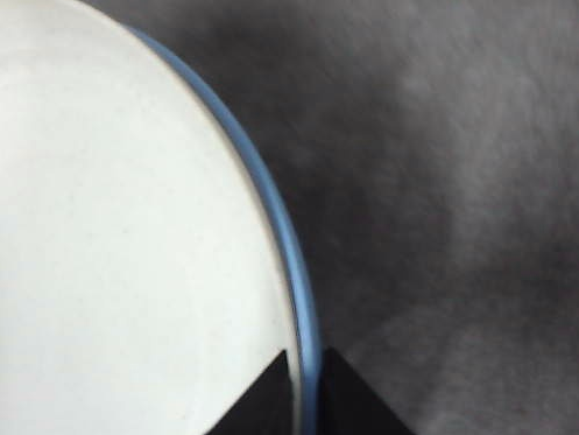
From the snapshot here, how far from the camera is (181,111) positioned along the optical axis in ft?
0.461

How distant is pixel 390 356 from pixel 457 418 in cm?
2.5

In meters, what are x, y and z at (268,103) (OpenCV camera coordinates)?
(-0.008, -0.042, 0.195)

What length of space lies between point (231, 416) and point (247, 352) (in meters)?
0.044

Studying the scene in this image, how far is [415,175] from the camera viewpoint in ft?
0.545

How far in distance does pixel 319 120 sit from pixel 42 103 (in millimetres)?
87

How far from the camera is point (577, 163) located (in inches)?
5.83

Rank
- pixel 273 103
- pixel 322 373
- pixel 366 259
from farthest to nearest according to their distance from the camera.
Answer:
pixel 273 103, pixel 366 259, pixel 322 373

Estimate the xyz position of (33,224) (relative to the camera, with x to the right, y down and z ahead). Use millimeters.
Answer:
(-81, 2, 169)

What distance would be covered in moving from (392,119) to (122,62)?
84 millimetres

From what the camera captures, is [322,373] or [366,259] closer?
[322,373]

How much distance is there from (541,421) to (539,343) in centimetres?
2.1

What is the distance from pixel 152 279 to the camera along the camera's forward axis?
0.149 meters

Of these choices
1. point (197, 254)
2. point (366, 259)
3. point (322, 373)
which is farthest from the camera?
point (366, 259)

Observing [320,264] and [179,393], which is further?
[320,264]

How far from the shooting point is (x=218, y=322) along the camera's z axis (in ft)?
0.453

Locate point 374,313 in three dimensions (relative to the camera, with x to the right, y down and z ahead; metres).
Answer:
(0.026, 0.030, 0.162)

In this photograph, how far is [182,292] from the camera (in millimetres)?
144

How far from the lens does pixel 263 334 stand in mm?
131

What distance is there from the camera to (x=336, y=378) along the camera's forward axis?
10.3 cm

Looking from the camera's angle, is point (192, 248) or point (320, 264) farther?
point (320, 264)

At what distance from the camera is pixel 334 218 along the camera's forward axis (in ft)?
0.569

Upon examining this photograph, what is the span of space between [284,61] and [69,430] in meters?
0.145
